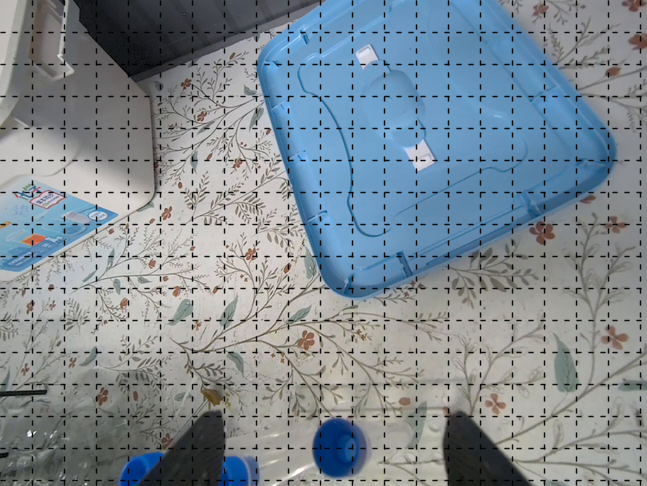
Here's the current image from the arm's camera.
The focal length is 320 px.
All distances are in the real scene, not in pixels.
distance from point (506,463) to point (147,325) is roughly 37.6 centimetres
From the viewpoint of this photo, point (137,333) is 36.5 centimetres away.
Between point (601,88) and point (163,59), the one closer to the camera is point (601,88).
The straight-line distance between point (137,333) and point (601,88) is 49.4 centimetres.
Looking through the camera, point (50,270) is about 45.8 centimetres away.
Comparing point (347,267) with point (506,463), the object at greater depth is point (347,267).
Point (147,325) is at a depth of 36.3 centimetres.
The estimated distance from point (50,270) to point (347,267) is 42.8 centimetres.
